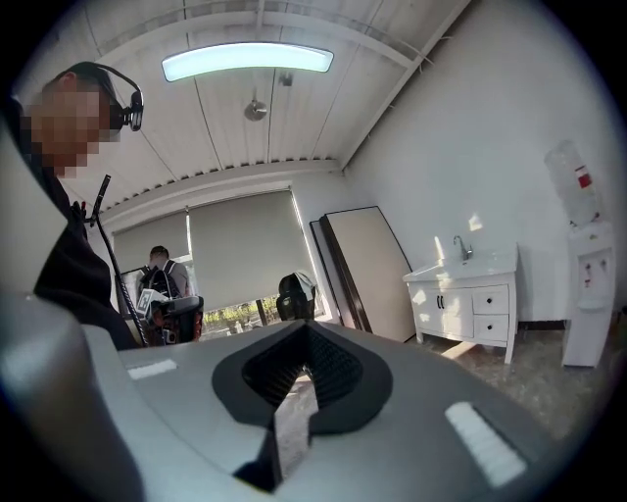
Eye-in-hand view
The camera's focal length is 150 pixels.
camera-to-point at (282, 113) distance: 1.41 m
camera-to-point at (291, 127) distance: 1.67 m
the point at (330, 261) z-depth: 2.07 m
